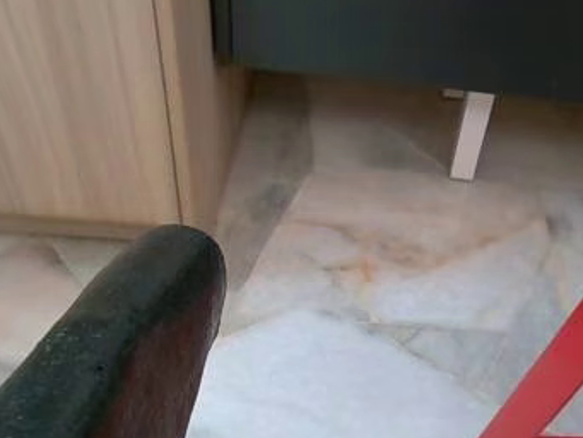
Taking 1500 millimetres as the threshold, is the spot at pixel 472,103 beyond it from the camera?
No.
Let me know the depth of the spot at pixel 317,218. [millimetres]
I'd say 1014 millimetres.
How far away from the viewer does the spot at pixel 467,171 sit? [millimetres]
I'd estimate 1077 millimetres.
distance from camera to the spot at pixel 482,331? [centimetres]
That's 86.5 centimetres.
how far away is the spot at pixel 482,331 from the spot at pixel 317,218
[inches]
The distance is about 11.5 inches.
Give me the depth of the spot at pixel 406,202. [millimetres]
Looks like 1047 millimetres.
